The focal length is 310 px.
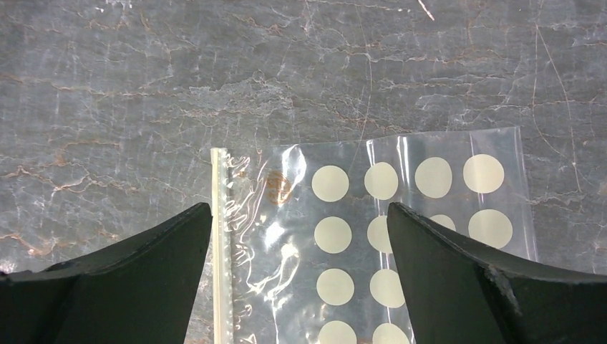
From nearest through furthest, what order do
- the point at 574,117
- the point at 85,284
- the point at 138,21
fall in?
1. the point at 85,284
2. the point at 574,117
3. the point at 138,21

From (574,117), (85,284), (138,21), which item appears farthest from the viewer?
(138,21)

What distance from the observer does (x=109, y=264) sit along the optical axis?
7.6 centimetres

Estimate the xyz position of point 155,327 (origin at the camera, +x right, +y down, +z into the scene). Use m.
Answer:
(-0.044, 0.047, 0.093)

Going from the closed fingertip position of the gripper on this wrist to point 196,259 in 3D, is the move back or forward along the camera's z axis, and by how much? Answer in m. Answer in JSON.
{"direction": "back", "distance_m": 0.022}

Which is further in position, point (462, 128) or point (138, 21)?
point (138, 21)

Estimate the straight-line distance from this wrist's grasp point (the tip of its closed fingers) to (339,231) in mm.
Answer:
109

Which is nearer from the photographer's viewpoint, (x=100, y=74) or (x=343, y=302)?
(x=343, y=302)

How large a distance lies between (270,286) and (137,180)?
0.509 ft

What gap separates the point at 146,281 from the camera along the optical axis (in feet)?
0.288

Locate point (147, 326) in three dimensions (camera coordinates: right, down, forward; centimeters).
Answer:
(-4.5, 4.4, 8.9)

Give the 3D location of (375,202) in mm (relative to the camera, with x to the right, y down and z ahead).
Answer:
(58, 23, 246)

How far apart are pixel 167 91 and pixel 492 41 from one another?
0.904ft

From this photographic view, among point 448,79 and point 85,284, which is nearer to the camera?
point 85,284

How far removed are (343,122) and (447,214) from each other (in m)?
0.108

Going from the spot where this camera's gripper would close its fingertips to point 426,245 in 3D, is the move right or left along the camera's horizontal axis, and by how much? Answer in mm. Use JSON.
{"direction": "right", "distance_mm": 43}

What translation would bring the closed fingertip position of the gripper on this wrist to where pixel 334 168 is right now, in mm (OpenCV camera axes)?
(28, -21, 103)

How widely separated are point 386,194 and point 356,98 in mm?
81

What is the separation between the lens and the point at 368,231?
24.5cm

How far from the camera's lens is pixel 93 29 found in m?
0.300

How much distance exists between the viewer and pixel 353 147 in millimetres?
251

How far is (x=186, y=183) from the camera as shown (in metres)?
0.274

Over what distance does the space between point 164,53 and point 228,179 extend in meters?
0.134

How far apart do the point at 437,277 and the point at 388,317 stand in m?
0.167

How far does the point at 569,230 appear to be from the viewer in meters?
0.222

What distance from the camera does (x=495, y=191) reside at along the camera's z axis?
0.231m

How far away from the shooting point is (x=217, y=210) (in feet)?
0.866
